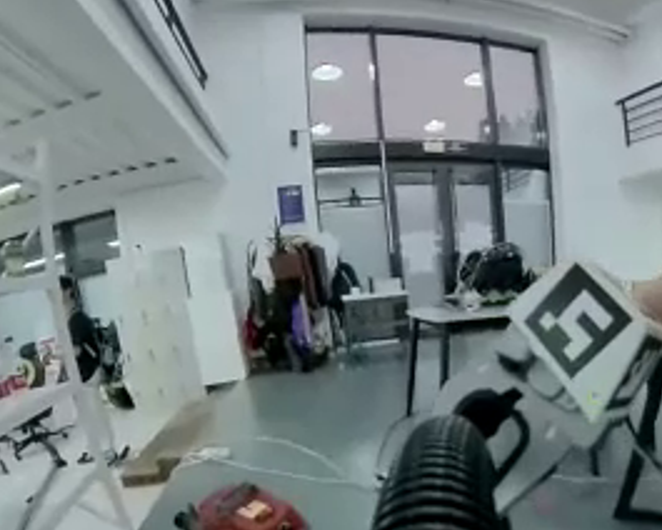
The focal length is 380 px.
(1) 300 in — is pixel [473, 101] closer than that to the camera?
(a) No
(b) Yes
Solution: b
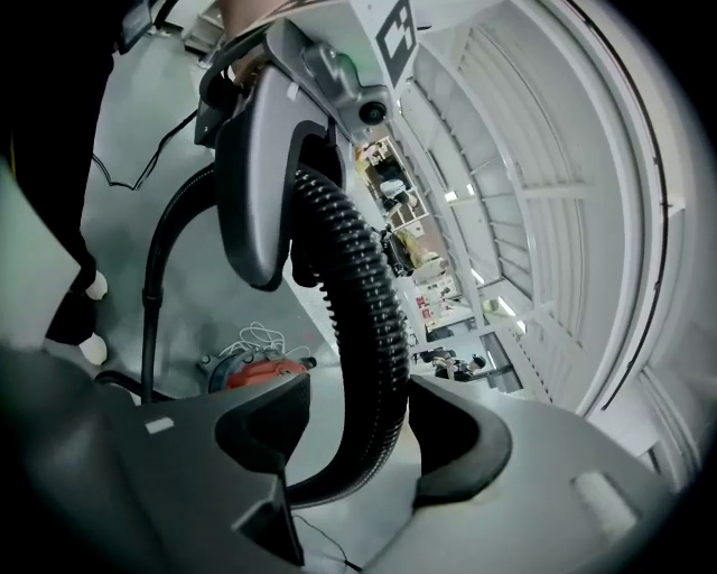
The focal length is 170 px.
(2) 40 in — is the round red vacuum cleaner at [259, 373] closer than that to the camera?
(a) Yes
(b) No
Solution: a
